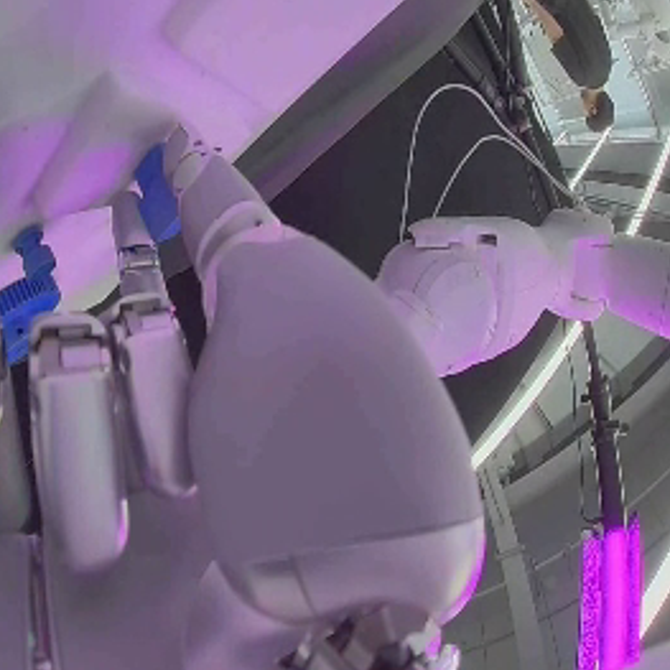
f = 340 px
### Is the spot at (146, 3) nearer than 0.13 meters to the camera or not? True or false?
True

### Report the depth value at the spot at (118, 54). Measure in m. Leave out the unit.
0.066

### How much more depth does the spot at (36, 240) have than the spot at (36, 171) in m? Leave out the unit.
0.022

### the spot at (24, 250) vs the spot at (490, 385), which is further away
spot at (490, 385)

### What's the depth of the spot at (62, 161) in this frame in m? Leave out the unit.
0.077

### What is the distance between the spot at (24, 250) and the spot at (36, 240), measured point to point in m? Leave out the unit.
0.006

